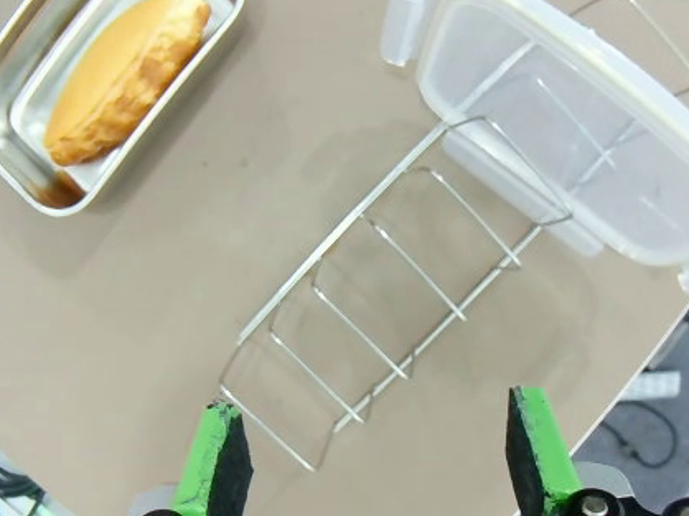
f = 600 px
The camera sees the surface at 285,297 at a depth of 38.5 centimeters.
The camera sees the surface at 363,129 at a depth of 38.3 centimeters.
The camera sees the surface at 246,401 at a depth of 38.7 centimeters.
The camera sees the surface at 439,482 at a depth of 37.8 centimeters.
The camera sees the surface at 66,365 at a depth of 39.7 centimeters.
